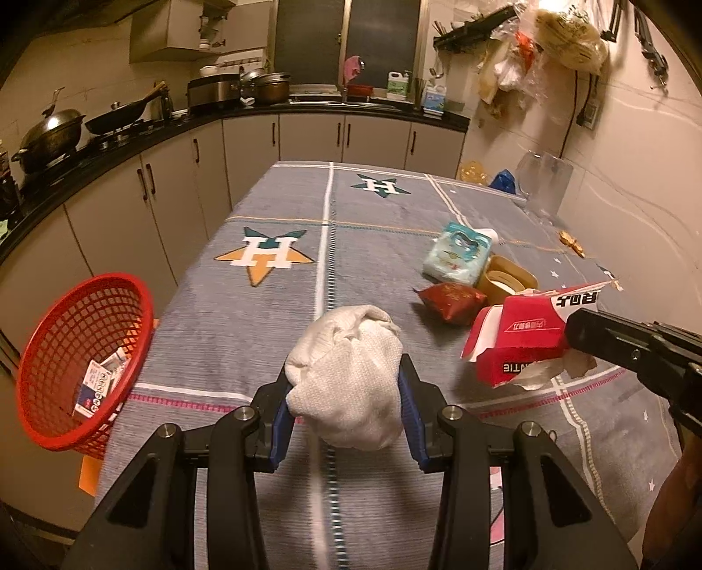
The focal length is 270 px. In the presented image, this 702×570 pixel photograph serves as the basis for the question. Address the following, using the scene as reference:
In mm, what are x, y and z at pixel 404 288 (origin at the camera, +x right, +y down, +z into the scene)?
(53, -3, 252)

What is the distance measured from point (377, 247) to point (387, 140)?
131.8 centimetres

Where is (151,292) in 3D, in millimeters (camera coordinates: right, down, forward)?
(-796, 2, 877)

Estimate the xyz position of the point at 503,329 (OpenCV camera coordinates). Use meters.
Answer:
(0.087, 0.021, 0.133)

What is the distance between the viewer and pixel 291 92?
1.57m

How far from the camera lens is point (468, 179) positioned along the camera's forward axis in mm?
887

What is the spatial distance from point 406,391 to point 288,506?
95mm

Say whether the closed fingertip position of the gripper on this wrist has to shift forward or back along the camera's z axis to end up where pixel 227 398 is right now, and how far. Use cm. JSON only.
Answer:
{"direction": "forward", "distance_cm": 2.1}

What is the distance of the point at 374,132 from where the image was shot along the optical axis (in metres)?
1.30

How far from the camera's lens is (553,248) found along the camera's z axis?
0.38 meters

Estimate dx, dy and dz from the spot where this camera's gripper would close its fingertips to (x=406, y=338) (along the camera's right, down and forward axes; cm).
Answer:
(4.6, 0.2, 7.6)

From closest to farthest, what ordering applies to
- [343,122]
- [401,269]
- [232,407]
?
[232,407] → [401,269] → [343,122]

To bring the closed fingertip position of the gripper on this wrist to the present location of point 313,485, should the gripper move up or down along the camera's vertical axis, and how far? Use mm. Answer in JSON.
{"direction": "down", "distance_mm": 72}

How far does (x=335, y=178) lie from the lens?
0.46 meters

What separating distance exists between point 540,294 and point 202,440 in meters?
0.17

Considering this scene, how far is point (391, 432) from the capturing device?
10.4 cm

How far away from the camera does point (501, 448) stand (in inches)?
2.45

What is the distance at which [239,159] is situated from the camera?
1.39 metres

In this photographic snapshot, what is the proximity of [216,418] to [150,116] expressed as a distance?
1877mm

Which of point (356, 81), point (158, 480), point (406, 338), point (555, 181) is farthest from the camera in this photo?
point (356, 81)

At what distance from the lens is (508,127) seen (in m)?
0.85

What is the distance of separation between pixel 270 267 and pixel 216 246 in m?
0.08

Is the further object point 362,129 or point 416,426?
point 362,129

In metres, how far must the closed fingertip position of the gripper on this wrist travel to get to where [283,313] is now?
0.10

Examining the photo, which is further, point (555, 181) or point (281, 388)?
point (555, 181)

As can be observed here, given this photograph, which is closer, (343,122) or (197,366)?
(197,366)

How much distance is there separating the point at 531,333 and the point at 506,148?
3.842ft
